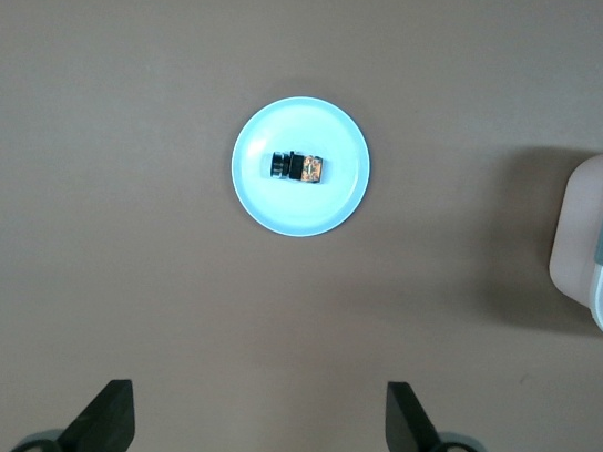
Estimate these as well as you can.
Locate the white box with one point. 582,250
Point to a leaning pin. leaning pin not visible
